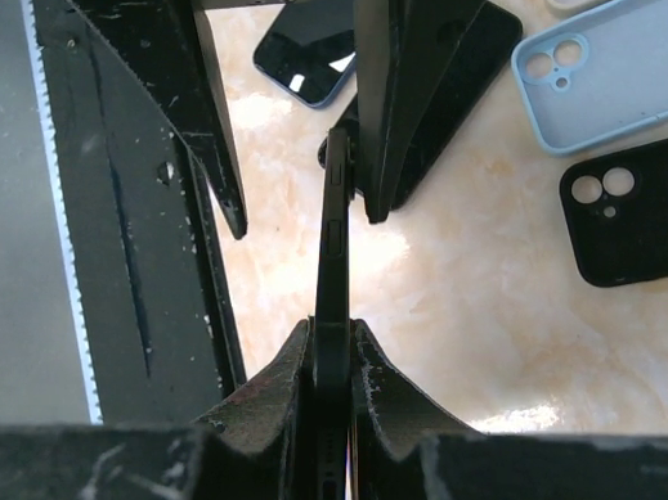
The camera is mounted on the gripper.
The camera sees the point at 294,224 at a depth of 36 cm.
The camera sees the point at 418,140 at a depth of 33 cm.
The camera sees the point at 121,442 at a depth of 3 cm.
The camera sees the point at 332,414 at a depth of 10 cm.
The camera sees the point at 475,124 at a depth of 32 cm.
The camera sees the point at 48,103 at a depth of 44 cm.
